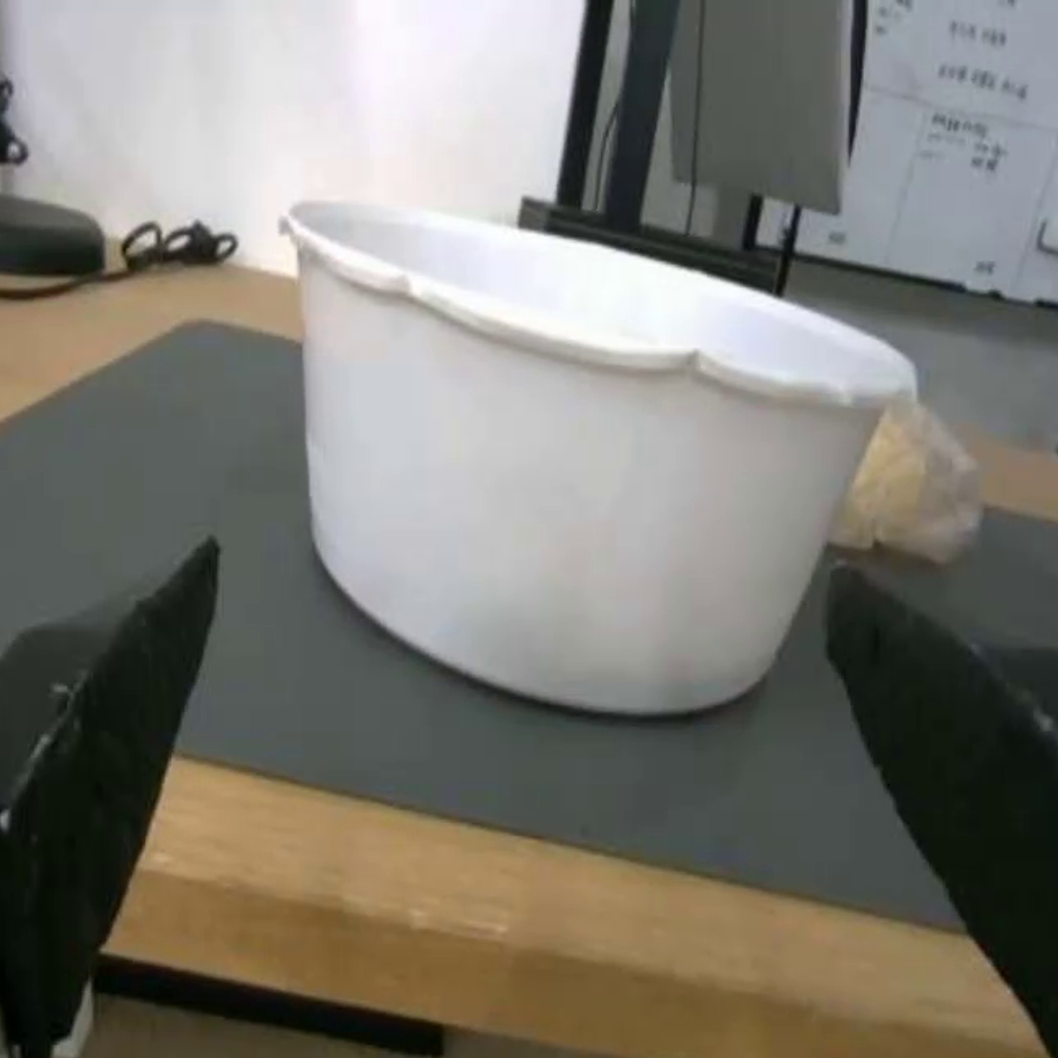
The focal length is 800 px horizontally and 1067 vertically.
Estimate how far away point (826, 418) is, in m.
0.226
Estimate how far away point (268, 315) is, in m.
0.626
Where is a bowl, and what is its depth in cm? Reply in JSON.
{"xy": [590, 475], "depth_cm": 21.8}
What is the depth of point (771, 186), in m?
1.782
